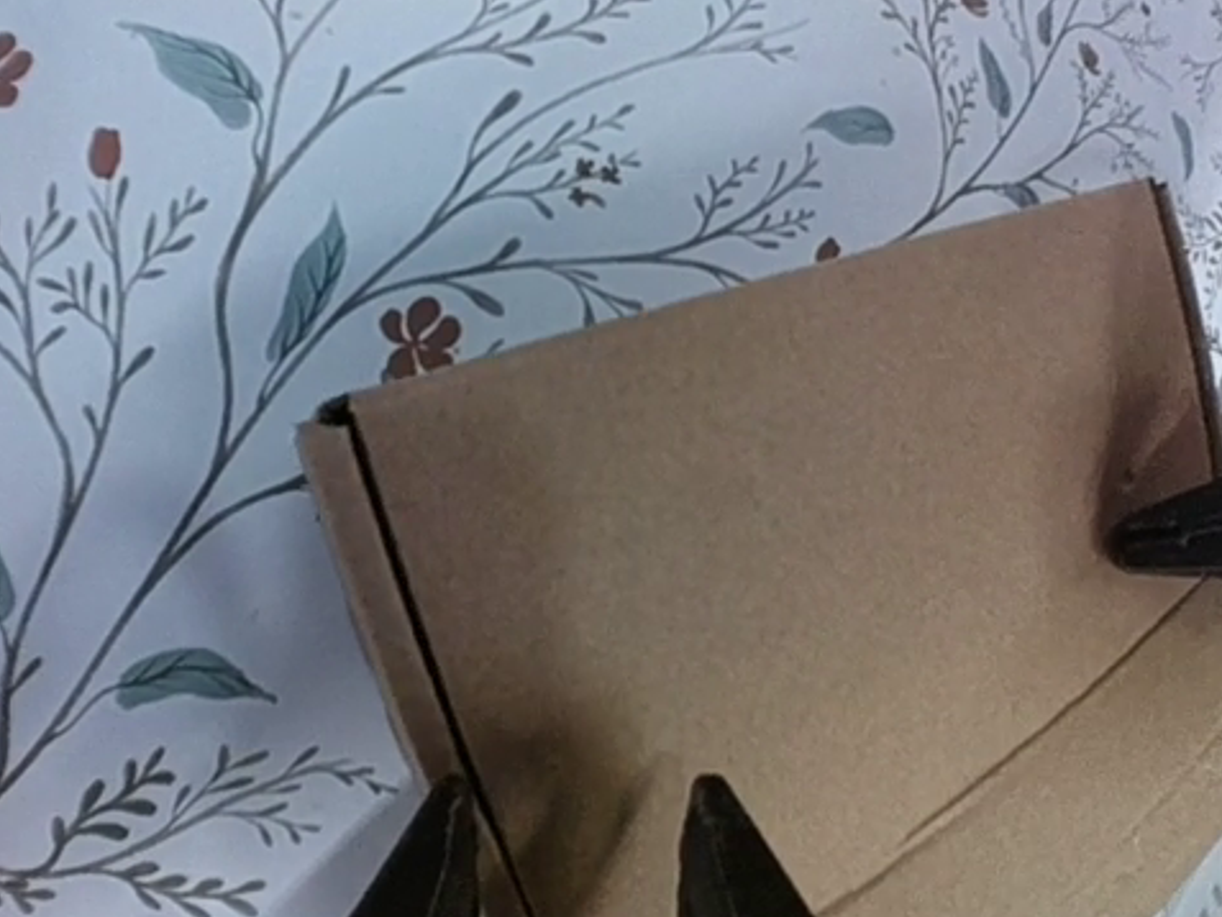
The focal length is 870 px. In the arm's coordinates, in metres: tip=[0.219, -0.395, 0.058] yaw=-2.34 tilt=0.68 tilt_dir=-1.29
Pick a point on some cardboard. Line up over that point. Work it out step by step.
Cardboard: at (759, 534)
Where the gripper would land: (580, 817)
Gap right in the picture ≈ 0.028 m
Gap up in the picture ≈ 0.033 m
Picture right, in the arm's axes = (cos(yaw), sin(yaw)) = (cos(-2.34), sin(-2.34)) = (-0.696, -0.718)
Picture up, in the arm's axes = (-sin(yaw), cos(yaw)) = (0.718, -0.696)
Move = gap right · picture right + gap up · picture up = 0.028 · (-0.696, -0.718) + 0.033 · (0.718, -0.696) = (0.004, -0.043) m
New position = tip + move = (0.219, -0.395) + (0.004, -0.043) = (0.223, -0.438) m
Length of the move = √(0.004² + (-0.043)²) = 0.043 m
Lined up before moving (within 0.02 m)? 0.043 ≥ 0.02, so no
